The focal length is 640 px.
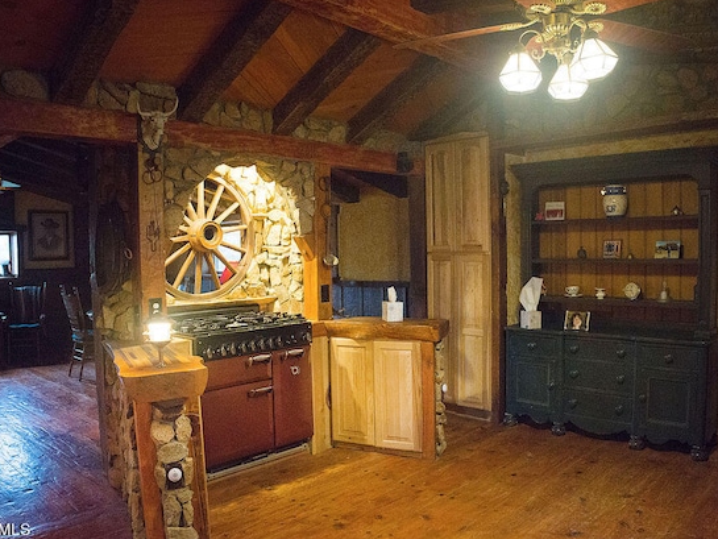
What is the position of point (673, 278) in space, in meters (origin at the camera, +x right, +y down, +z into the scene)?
(2.48, 0.07, 5.03)

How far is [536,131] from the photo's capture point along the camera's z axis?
5.23m

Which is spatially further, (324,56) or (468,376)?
(468,376)

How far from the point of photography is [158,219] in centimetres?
416

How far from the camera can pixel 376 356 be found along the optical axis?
4752 mm

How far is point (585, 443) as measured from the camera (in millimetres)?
4930

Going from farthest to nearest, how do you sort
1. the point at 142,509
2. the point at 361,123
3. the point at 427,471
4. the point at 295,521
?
the point at 361,123 > the point at 427,471 > the point at 295,521 > the point at 142,509

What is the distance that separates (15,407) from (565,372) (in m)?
5.33

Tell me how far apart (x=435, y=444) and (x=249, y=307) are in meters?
1.82

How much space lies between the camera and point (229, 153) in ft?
15.1

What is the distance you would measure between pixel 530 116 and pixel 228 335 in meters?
3.03

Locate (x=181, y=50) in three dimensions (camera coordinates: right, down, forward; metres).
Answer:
(-1.11, -1.36, 3.95)

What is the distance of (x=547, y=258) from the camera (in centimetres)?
548

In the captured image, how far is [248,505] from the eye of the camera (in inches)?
153

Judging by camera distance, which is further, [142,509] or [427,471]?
[427,471]

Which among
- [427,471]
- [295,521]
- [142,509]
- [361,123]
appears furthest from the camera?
[361,123]

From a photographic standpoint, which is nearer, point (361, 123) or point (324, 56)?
point (324, 56)

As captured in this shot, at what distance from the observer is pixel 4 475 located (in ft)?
14.7

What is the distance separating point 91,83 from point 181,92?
747 millimetres

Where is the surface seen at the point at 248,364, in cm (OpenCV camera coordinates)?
(-77, 66, 440)

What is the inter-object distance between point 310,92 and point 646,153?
2538 millimetres

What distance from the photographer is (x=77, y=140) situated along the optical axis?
3977mm

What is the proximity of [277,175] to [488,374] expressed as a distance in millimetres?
2492
